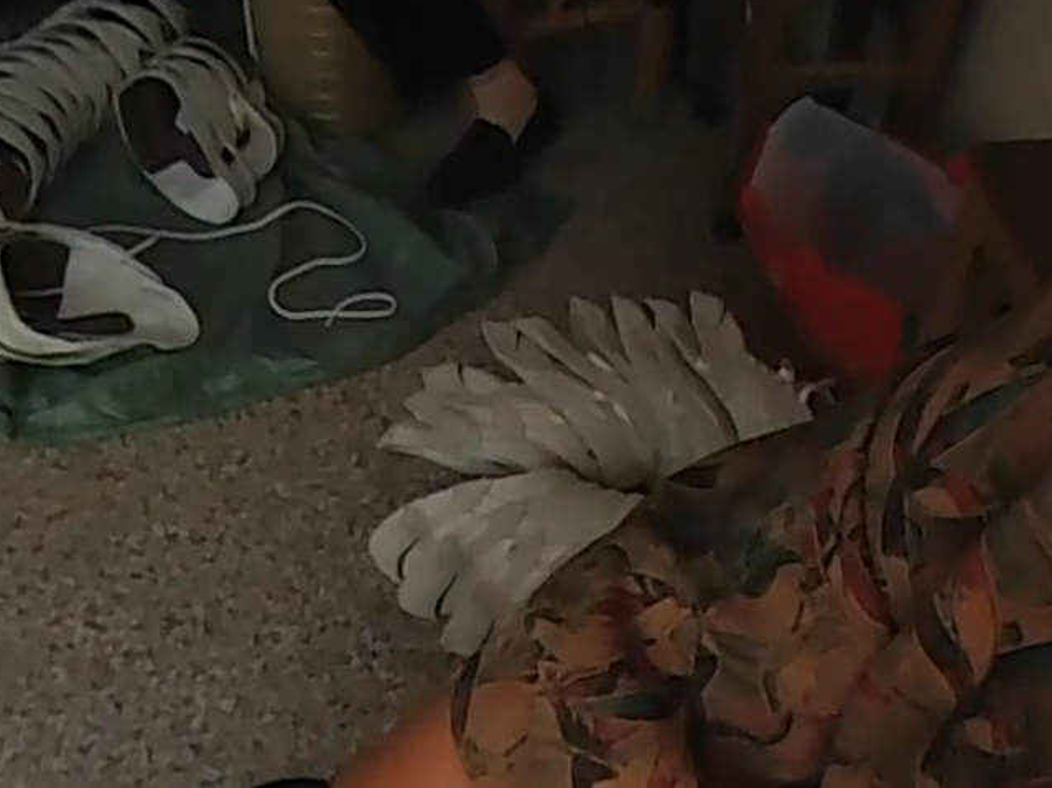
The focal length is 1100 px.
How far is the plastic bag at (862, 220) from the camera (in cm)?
111.4
